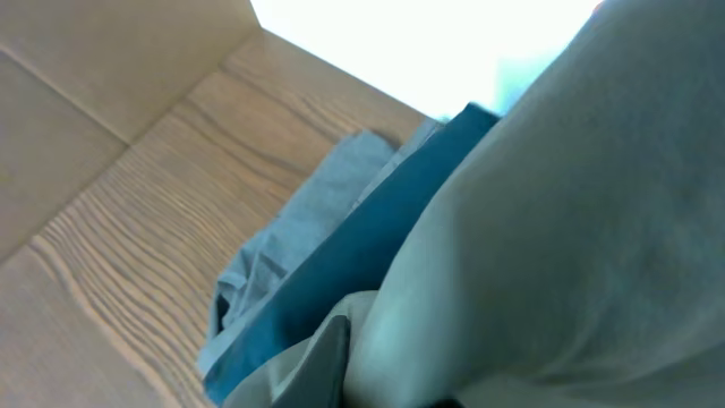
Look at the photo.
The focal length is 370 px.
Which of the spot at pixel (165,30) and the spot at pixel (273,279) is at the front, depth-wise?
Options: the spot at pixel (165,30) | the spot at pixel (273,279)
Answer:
the spot at pixel (273,279)
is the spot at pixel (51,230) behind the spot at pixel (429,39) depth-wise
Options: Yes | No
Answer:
Yes
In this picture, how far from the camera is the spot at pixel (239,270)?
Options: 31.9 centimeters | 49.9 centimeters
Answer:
31.9 centimeters
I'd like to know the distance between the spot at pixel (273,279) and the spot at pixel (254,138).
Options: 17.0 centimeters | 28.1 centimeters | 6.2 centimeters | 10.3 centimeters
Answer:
17.0 centimeters
